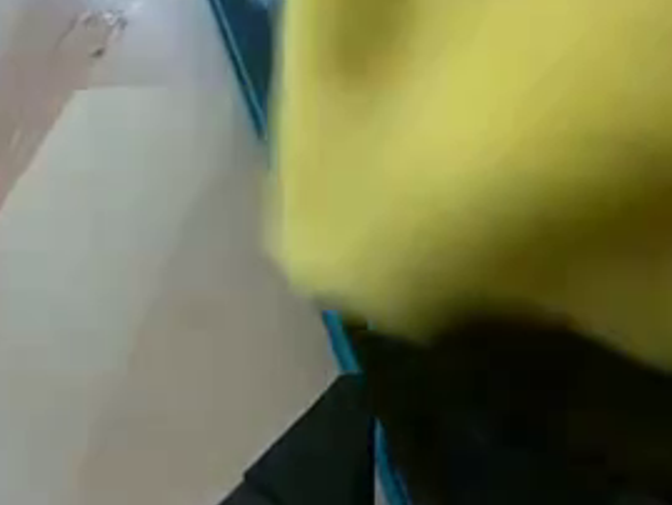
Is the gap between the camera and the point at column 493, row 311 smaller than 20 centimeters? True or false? true
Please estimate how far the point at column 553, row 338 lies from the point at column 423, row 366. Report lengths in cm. 1.6 centimeters or so.
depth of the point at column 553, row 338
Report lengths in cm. About 9.3 centimeters.
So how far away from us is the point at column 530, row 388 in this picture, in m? Somewhere near 0.094 meters.
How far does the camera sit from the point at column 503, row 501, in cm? Looks like 7.7 centimeters.
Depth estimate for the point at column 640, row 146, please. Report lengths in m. 0.073 meters.
